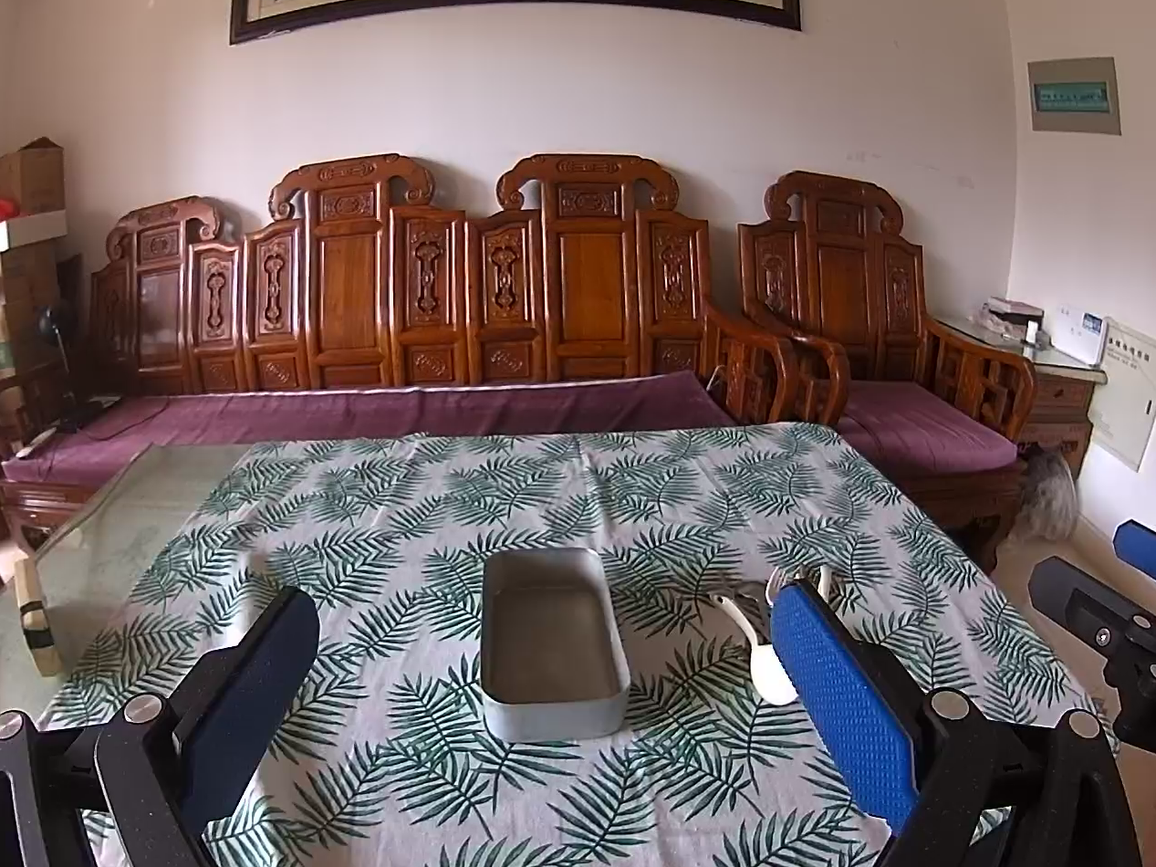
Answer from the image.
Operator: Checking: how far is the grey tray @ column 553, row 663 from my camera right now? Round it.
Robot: Approx. 50 centimeters
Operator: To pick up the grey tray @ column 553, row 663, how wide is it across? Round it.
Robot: Approx. 13 centimeters
